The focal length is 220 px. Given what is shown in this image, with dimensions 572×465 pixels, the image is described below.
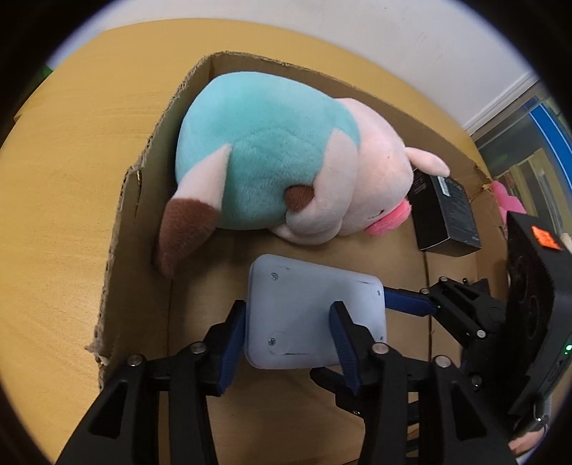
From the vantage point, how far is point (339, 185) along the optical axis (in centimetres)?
8.9

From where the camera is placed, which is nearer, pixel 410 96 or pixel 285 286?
pixel 285 286

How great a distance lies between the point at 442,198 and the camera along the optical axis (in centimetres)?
19.1

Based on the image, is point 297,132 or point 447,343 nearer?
point 297,132

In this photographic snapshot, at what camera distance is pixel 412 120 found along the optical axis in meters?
0.170

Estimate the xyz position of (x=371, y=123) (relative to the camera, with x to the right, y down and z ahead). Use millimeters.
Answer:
(46, -67, 100)

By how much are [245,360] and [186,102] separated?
0.162 metres

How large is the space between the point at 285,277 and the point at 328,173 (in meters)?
0.060

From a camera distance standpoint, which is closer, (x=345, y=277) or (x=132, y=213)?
(x=132, y=213)

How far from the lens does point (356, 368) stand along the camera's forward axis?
0.070m

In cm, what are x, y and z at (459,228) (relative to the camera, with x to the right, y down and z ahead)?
(18.8, -2.0, 18.7)

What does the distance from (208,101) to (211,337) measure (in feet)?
0.327

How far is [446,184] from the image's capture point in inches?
8.05

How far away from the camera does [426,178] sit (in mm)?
203

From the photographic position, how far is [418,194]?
8.53 inches

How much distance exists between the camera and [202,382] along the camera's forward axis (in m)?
0.063

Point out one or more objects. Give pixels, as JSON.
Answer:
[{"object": "wooden table", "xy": [72, 179]}]

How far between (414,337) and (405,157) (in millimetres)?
170
